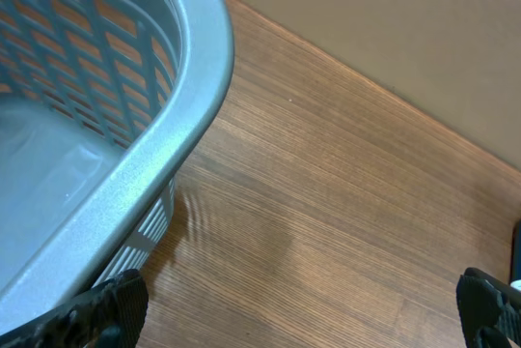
How far is it from the fingertips to the grey basket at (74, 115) in m? Return JSON.
Answer:
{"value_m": 0.340}
